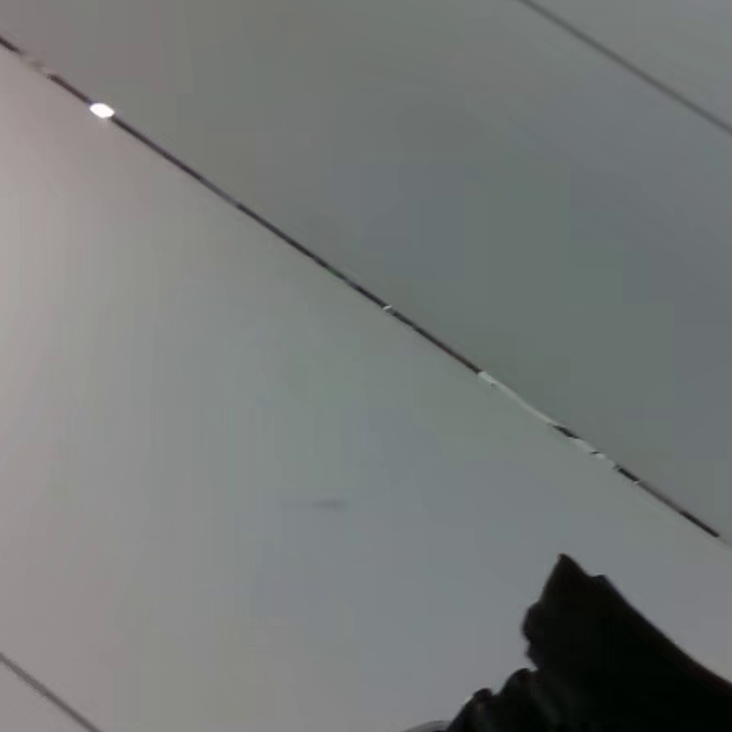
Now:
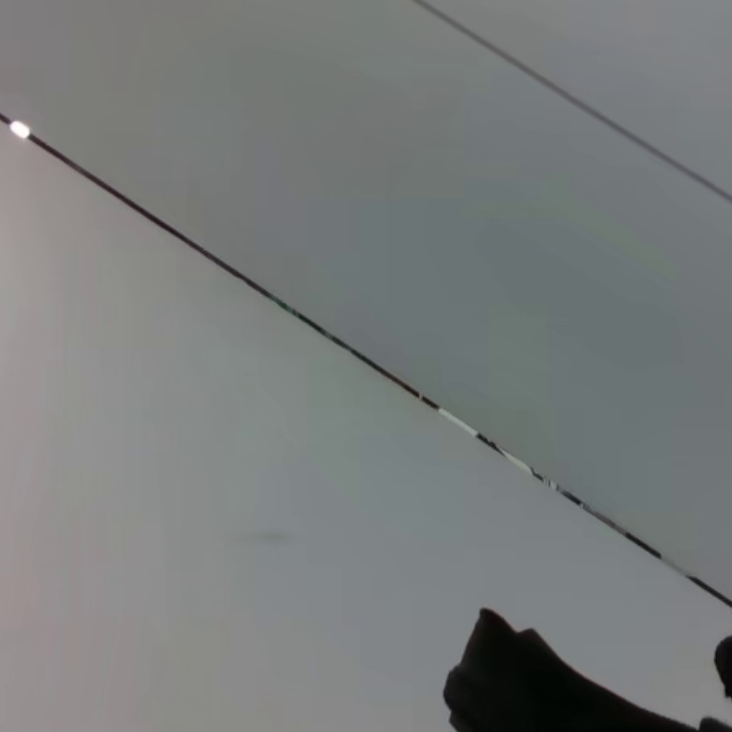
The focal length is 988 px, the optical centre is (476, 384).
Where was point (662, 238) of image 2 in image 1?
[717, 213]
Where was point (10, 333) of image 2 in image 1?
[90, 303]
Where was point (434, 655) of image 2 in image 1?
[487, 619]
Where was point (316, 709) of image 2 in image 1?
[374, 667]
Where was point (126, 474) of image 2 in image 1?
[197, 438]
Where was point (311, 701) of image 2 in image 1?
[369, 659]
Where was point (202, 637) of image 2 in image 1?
[267, 595]
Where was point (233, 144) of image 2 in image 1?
[302, 123]
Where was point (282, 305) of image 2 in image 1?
[345, 280]
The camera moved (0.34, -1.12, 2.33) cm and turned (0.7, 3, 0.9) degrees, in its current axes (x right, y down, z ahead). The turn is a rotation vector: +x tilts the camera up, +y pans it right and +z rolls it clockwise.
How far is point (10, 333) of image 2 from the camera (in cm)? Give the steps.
In image 1: (90, 303)
Lens distortion: small
Corrected for the turn = (90, 303) rotated by (-0.7, -3, -0.9) degrees = (28, 320)
Disparity in x = 28 - 10 = 18 px
Pixels from centre = 28 - 476 = -448 px
Depth = (focal length · move right - pixels from centre · move ahead) / disparity = (988 · 0.34 - (-448) · 2.33) / 18 = (335.92 - (-1043.84)) / 18 = 1379.76 / 18 = 76.7 cm
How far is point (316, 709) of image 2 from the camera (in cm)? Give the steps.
In image 1: (374, 667)
Lens distortion: small
Corrected for the turn = (374, 667) rotated by (-0.7, -3, -0.9) degrees = (326, 684)
Disparity in y = 684 - 709 = -25 px
Pixels from centre = 684 - 384 = 300 px
Depth = (focal length · move down - pixels from centre · move ahead) / disparity = (988 · (-1.12) - 300 · 2.33) / (-25) = (-1106.56 - 699) / (-25) = -1805.56 / (-25) = 72.2 cm
